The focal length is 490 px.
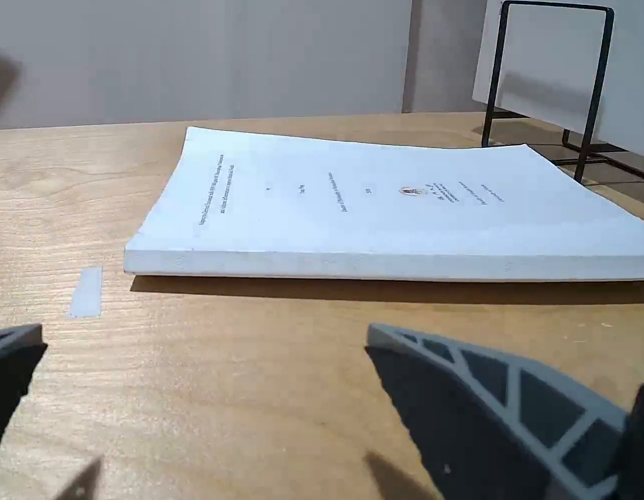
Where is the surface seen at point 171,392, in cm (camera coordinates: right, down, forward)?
(-5.3, 5.2, 17.2)

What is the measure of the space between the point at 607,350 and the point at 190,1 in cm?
145.7

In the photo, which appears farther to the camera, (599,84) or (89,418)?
(599,84)

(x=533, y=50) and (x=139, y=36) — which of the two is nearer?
(x=533, y=50)

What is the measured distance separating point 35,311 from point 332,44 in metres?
1.334

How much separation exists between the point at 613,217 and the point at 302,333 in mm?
209

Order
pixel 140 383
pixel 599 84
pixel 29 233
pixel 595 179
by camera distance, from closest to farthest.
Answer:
1. pixel 140 383
2. pixel 29 233
3. pixel 599 84
4. pixel 595 179

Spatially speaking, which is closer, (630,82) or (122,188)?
(122,188)

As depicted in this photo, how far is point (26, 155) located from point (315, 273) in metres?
0.326

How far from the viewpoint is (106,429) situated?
0.154 m

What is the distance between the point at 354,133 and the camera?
0.524 metres

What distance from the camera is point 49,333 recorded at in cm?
19.0

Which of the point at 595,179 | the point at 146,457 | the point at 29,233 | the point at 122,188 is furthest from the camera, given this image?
the point at 595,179

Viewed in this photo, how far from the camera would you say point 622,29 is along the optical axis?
1.205ft

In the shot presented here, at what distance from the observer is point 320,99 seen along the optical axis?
143.0 cm

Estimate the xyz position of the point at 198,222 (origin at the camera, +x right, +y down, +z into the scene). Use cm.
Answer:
(-6.6, -1.4, 26.3)

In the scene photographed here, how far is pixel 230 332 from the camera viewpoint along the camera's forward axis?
8.14 inches

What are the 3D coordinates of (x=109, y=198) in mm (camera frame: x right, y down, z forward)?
(-148, -35, 324)

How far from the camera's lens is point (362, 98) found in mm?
1477

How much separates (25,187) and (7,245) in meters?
0.101

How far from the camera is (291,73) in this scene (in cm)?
136.6

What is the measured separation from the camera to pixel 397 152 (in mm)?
407

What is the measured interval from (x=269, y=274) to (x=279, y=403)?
0.230 feet
